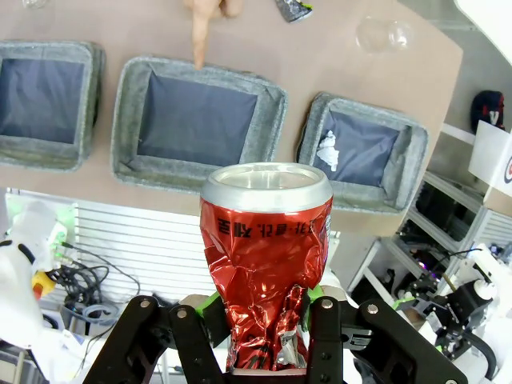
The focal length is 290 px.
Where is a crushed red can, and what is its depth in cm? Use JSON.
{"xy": [266, 211], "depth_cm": 10.2}
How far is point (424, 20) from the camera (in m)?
0.532
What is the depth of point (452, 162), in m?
1.916
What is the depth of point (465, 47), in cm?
150.8
